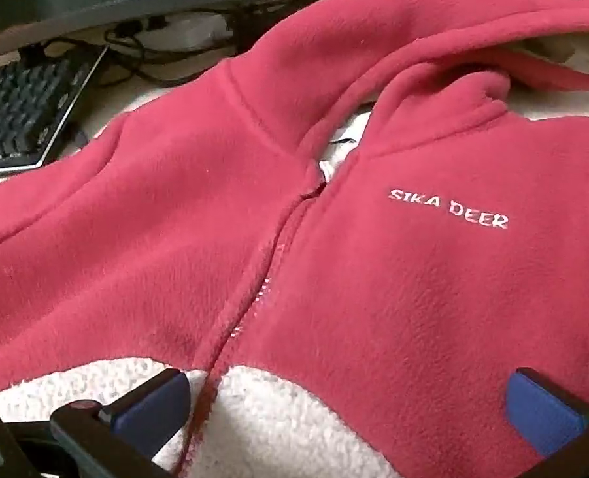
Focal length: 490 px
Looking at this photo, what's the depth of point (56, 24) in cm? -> 29.4cm.
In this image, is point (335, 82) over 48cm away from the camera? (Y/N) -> N.
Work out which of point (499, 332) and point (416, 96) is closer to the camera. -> Point (499, 332).
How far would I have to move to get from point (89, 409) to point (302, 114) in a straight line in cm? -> 16.9cm.
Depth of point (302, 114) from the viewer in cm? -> 22.4cm.
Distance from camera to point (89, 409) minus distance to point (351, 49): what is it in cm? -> -13.4cm.
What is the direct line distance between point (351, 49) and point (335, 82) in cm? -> 1.8cm.
